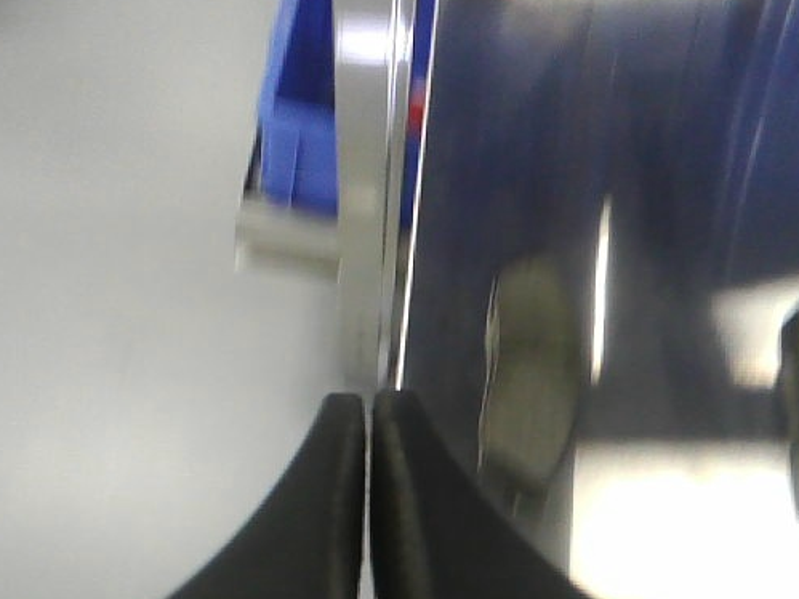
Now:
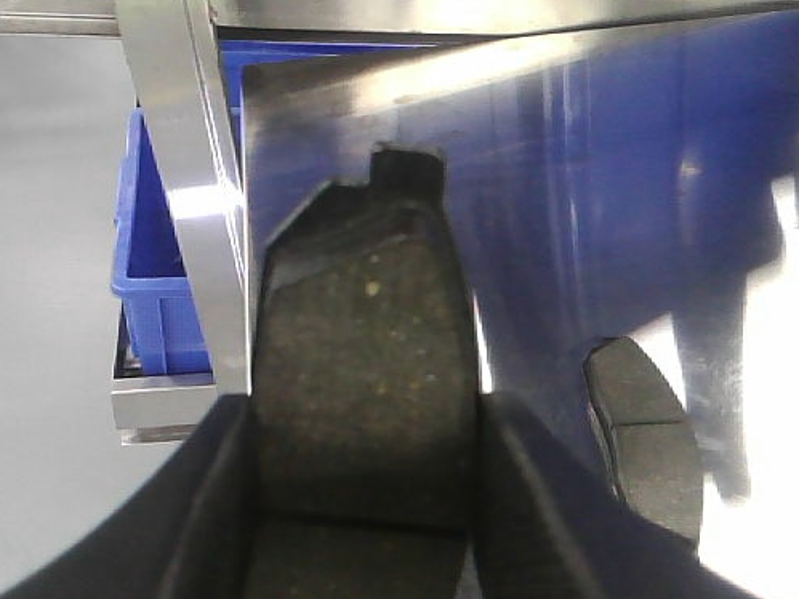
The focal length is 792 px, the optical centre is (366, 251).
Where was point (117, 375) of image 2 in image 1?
[245, 195]
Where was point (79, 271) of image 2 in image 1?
[213, 83]
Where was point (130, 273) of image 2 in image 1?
[278, 96]
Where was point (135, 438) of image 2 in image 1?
[248, 259]
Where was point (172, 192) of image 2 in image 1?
[343, 27]
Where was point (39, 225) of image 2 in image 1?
[182, 27]
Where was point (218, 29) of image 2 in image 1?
out of view
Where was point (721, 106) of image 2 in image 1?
out of view
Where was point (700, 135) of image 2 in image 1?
out of view
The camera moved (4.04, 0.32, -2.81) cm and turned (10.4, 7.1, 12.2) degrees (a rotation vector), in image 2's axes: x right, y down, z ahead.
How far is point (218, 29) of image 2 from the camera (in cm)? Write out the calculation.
Same point in image 1: out of view, so can't triangulate
Depth by eye ≈ 58.6 cm
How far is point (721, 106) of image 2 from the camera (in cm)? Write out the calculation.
Same point in image 1: out of view, so can't triangulate
Depth by eye ≈ 53.9 cm
